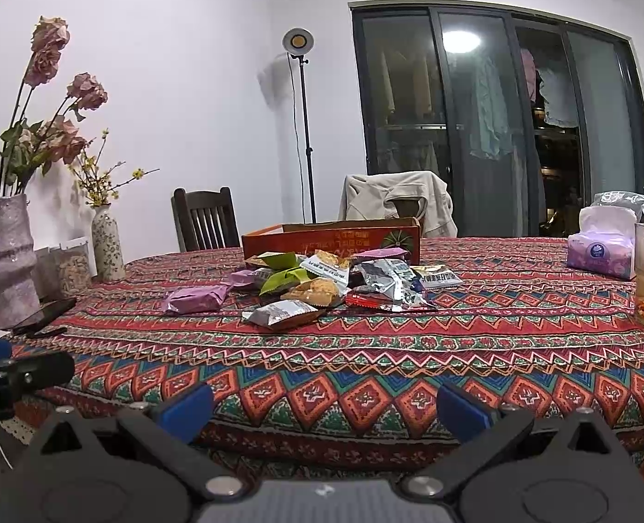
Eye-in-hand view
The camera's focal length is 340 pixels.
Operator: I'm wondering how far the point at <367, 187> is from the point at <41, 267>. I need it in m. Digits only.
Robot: 1.31
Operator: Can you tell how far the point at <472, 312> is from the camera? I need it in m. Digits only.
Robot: 0.33
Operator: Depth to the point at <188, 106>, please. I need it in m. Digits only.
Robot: 1.22
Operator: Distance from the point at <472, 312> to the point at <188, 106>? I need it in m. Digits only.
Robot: 1.32
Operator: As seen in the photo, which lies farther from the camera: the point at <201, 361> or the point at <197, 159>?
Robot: point at <197, 159>
